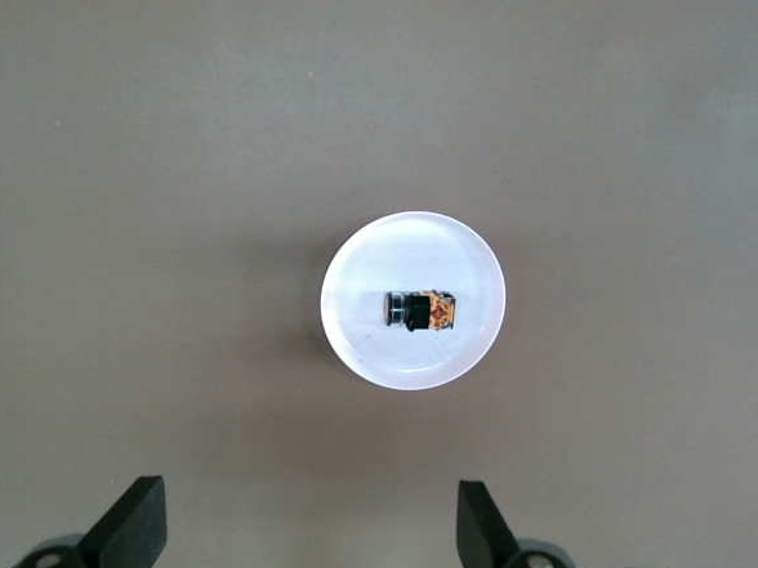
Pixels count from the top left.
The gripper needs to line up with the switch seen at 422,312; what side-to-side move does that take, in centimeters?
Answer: Right by 8.6cm
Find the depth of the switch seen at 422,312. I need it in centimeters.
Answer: 48.8cm
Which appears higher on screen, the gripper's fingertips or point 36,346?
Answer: Point 36,346
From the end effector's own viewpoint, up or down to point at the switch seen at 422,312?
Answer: Up
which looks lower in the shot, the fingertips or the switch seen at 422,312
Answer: The fingertips
